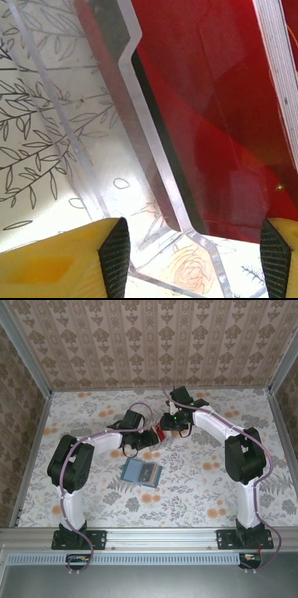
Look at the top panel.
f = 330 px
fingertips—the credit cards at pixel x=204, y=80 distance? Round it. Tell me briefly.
About 4 centimetres from the credit cards at pixel x=204, y=80.

